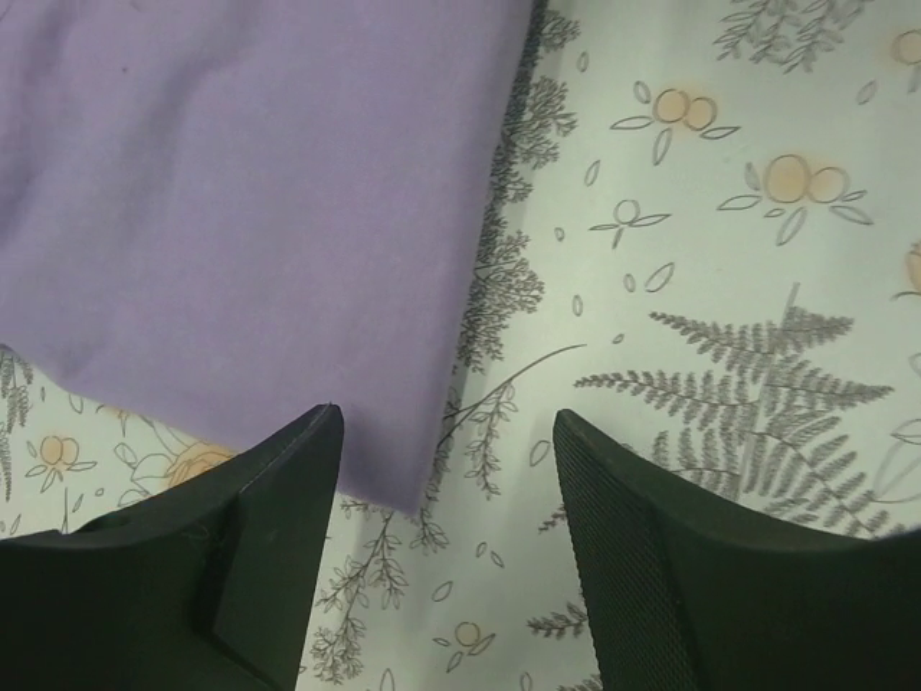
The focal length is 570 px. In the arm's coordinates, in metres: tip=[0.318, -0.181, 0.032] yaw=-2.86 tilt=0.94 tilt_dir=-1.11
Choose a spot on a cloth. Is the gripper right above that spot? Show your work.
Cloth: pixel (245, 183)
Where the gripper would land: (460, 413)
Offset right in the picture: about -0.066 m
Offset up in the picture: about 0.070 m
Picture right, in the arm's axes = (cos(yaw), sin(yaw)) = (cos(-2.86), sin(-2.86)) = (-0.961, -0.278)
Picture up, in the arm's axes = (-sin(yaw), cos(yaw)) = (0.278, -0.961)
Move = offset right * picture right + offset up * picture up = -0.066 * (-0.961, -0.278) + 0.070 * (0.278, -0.961) = (0.083, -0.049) m
Target = tip + move = (0.318, -0.181) + (0.083, -0.049) = (0.401, -0.230) m
Length of the move = sqrt(0.083^2 + (-0.049)^2) = 0.096 m
Lined up (within 0.02 m)? 0.096 >= 0.02, so no
